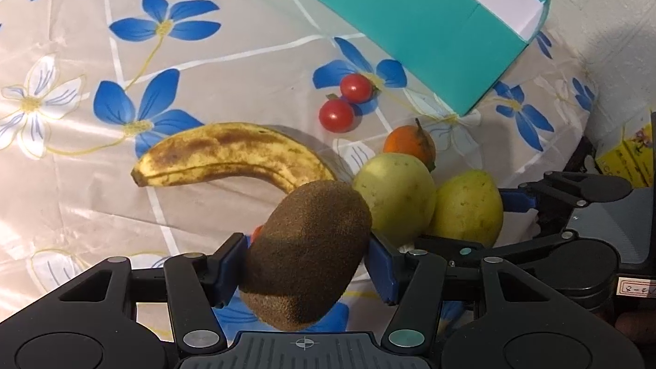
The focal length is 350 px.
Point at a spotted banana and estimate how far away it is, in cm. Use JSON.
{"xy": [227, 157], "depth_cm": 21.8}
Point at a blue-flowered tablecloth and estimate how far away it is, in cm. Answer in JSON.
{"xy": [69, 41], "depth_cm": 26.9}
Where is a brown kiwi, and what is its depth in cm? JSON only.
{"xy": [307, 253], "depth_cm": 12.0}
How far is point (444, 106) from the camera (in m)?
0.33
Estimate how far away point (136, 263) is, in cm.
19.8
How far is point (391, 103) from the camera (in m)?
0.31
